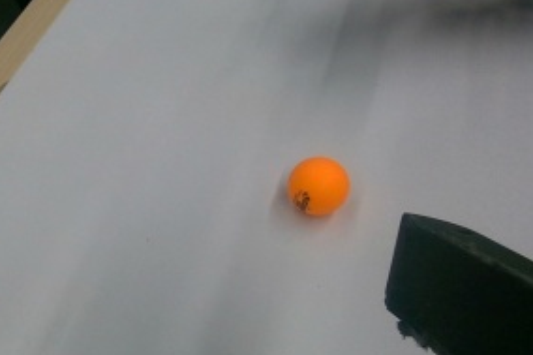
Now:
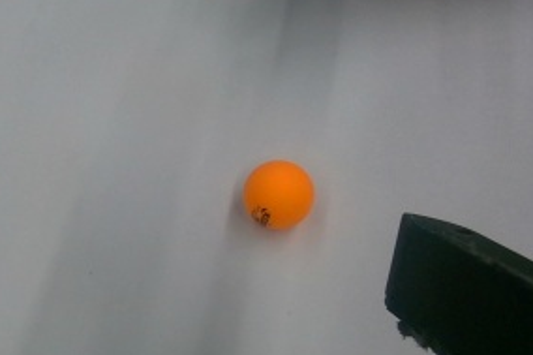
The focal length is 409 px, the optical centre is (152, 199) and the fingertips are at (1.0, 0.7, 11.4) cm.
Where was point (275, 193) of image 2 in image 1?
[316, 180]
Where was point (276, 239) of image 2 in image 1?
[313, 224]
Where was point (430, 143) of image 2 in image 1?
[454, 154]
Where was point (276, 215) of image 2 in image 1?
[315, 199]
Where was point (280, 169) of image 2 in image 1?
[321, 164]
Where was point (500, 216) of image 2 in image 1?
[512, 218]
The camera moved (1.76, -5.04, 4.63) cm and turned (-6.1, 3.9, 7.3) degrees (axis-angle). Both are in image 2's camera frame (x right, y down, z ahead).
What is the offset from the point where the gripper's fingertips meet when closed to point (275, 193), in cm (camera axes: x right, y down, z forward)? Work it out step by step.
Same point in image 1: (316, 180)
Lens distortion: small
Corrected for the turn = (316, 180) rotated by (6.1, -3.9, -7.3) degrees = (280, 118)
Shift in y = 118 - 193 = -75 px
Pixels from centre = 118 - 199 = -81 px
Depth = (focal length * move down - pixels from centre * move ahead) / shift = (409 * (-5.04) - (-81) * 4.63) / (-75) = (-2061.36 - (-375.03)) / (-75) = -1686.33 / (-75) = 22.5 cm
Right of the camera = (x - centre x) * depth / focal length = (275 - 152) * 22.5 / 409 = 6.8 cm
Down from the camera = (y - centre y) * depth / focal length = (193 - 199) * 22.5 / 409 = -0.3 cm
From the fingertips = (right, down, depth) - fingertips = (6.8, -0.3, 22.5) - (1.0, 0.7, 11.4) = (5.8, -1.0, 11.1) cm
Would closing now pinch that exact spot? no
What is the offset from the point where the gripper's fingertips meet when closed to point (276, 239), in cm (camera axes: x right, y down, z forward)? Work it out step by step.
Same point in image 1: (313, 224)
Lens distortion: small
Corrected for the turn = (313, 224) rotated by (6.1, -3.9, -7.3) degrees = (281, 162)
Shift in y = 162 - 239 = -77 px
Pixels from centre = 162 - 199 = -37 px
Depth = (focal length * move down - pixels from centre * move ahead) / shift = (409 * (-5.04) - (-37) * 4.63) / (-77) = (-2061.36 - (-171.31)) / (-77) = -1890.05 / (-77) = 24.5 cm
Right of the camera = (x - centre x) * depth / focal length = (276 - 152) * 24.5 / 409 = 7.4 cm
Down from the camera = (y - centre y) * depth / focal length = (239 - 199) * 24.5 / 409 = 2.4 cm
From the fingertips = (right, down, depth) - fingertips = (7.4, 2.4, 24.5) - (1.0, 0.7, 11.4) = (6.4, 1.7, 13.1) cm
Would closing now pinch that exact spot? no
